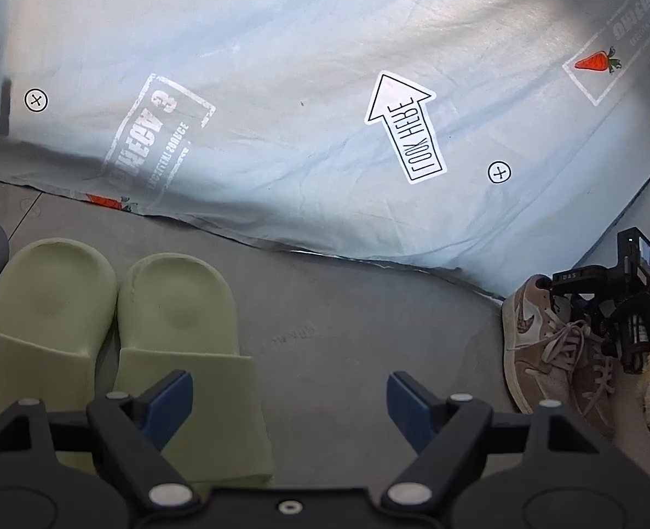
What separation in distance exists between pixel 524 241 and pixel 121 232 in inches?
20.56

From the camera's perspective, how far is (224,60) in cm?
35.7

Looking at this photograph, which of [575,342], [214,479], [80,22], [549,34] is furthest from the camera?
[575,342]

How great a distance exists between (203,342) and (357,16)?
32.2 cm

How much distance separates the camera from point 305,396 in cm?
33.5

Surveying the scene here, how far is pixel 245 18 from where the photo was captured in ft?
1.080

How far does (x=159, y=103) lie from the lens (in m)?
0.380

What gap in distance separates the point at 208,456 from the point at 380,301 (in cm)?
31.2

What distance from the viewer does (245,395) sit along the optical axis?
0.237 meters

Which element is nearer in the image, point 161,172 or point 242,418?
point 242,418

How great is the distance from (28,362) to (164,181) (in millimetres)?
298

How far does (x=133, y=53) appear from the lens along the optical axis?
33.4 cm

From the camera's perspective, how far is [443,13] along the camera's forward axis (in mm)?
339

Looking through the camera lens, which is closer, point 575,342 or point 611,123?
point 611,123

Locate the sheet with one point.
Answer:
(284, 60)

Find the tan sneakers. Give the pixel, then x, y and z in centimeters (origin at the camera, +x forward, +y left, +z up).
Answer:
(552, 356), at (46.9, -30.0, -11.7)

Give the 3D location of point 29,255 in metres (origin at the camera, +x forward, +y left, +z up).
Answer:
(0.261, 0.230, 0.009)

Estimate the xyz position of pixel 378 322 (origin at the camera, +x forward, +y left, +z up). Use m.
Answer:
(0.451, -0.059, -0.063)

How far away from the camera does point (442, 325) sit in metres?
0.504
